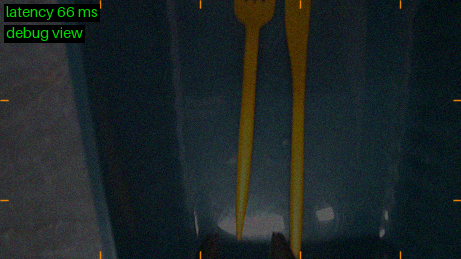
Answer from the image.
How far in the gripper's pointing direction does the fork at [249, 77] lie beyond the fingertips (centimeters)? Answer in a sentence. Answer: In the pointing direction, the distance still to close between the jaws and the fork at [249, 77] is 6.9 centimetres.
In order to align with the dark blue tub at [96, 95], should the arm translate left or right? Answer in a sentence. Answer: To bring the tool in line with the dark blue tub at [96, 95], nudge it left.
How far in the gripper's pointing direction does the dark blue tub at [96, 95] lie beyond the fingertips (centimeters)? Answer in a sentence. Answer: The remaining forward travel before the fingers are even with the dark blue tub at [96, 95] is 1.8 centimetres.
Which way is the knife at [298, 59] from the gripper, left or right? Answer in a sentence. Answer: In this image, the knife at [298, 59] sits on the gripper's right.
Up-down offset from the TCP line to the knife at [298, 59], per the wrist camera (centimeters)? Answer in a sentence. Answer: On the wrist cam picture, the knife at [298, 59] is away from where the fingers aim, vertically, by 5.4 centimetres up.
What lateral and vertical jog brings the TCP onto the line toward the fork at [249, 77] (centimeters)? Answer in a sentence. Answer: To center the fork at [249, 77] on the tool axis, the gripper moves 0.6 centimetres to the right and 4.5 centimetres up.
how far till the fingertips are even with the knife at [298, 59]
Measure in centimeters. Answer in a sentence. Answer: Only counting the approach direction, the knife at [298, 59] is forward of the fingertip plane by 7.1 centimetres.
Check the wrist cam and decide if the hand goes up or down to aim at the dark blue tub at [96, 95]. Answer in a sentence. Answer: Pointing the TCP at the dark blue tub at [96, 95] means moving it in the image up.
